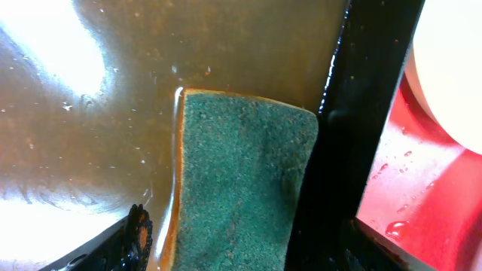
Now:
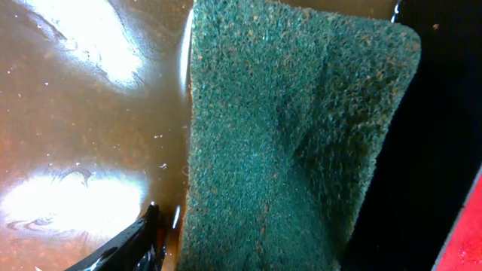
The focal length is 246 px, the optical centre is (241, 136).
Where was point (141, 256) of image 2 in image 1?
on the gripper
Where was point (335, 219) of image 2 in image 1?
on the gripper
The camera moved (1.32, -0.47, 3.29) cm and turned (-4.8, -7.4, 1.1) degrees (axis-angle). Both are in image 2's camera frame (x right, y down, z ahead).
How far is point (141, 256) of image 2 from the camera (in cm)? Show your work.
Match in image 1: it moves with the camera, so can't triangulate
Estimated depth ≈ 7.5 cm
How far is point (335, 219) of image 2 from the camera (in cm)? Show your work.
Match in image 1: it moves with the camera, so can't triangulate
Estimated depth ≈ 7.1 cm
